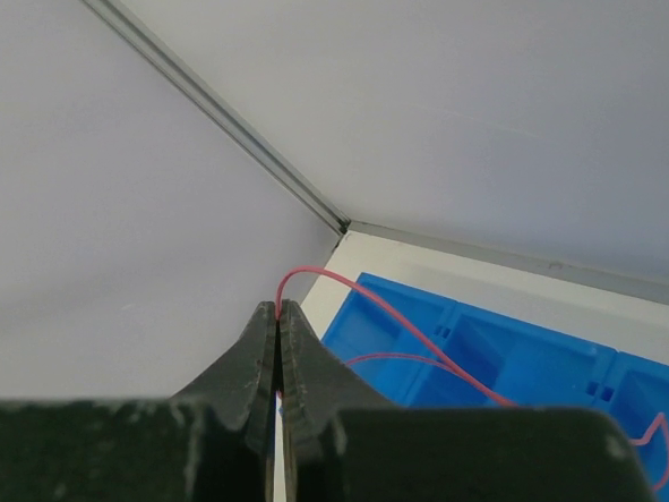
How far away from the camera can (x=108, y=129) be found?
65.5cm

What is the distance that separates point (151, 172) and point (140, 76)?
0.452ft

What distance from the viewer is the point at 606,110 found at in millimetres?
369

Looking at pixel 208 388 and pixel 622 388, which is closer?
pixel 208 388

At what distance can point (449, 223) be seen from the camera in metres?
0.692

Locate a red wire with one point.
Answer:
(431, 347)

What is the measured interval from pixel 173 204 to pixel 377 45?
0.432 meters

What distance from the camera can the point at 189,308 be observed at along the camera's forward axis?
2.583 ft

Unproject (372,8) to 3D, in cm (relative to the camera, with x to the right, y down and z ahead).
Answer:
(2.9, -19.5, 39.5)

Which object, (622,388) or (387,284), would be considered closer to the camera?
(622,388)

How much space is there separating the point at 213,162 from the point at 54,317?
1.092ft

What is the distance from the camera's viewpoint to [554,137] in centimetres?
42.3

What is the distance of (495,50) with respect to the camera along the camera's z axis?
14.56 inches

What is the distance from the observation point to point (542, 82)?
14.79 inches

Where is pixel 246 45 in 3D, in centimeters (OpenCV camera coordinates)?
(-10.3, -23.6, 54.7)

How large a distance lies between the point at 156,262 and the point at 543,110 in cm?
57.1

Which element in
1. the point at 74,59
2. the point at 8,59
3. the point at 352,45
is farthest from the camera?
the point at 74,59

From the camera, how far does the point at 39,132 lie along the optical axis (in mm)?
602
